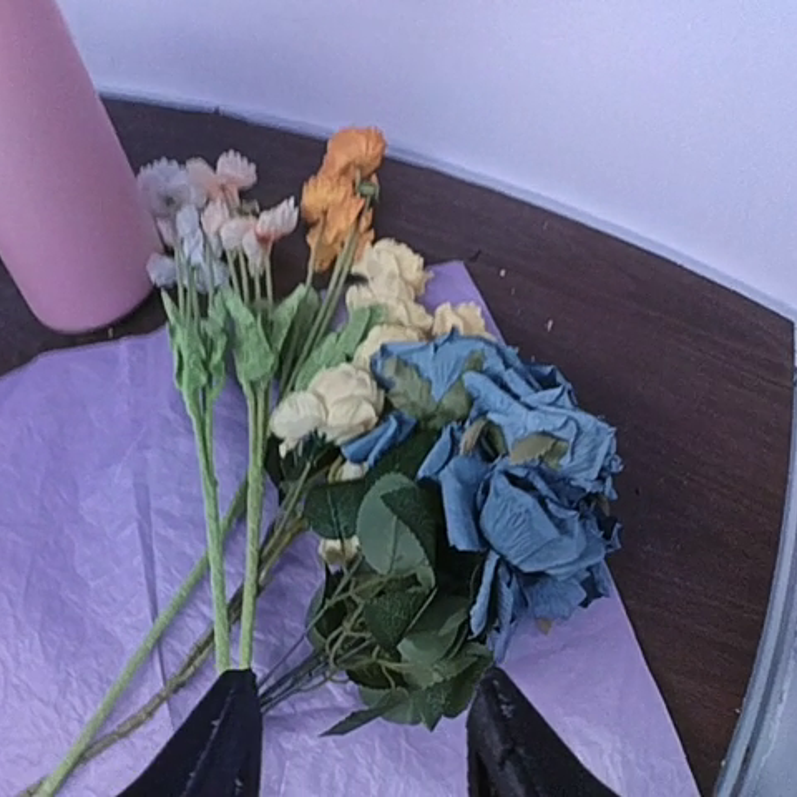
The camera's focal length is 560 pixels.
Determine if the vase seen at column 19, row 115 is positioned left of the end effector.
A) Yes
B) No
Answer: A) Yes
What left-right shift would put the TCP in line with the pink tissue wrap seen at column 22, row 527?
A) right: 8.7 in
B) left: 8.7 in
Answer: B) left: 8.7 in
how far in front of the tool tip is the vase seen at column 19, row 115, along the approach
A) 2.3 in
B) 9.0 in
C) 17.8 in
D) 4.6 in
Answer: B) 9.0 in
Quick check: fingertips to the pink tissue wrap seen at column 22, row 527, along the approach axis, how far?
A) 2.5 in
B) 7.7 in
C) 4.4 in
Answer: B) 7.7 in
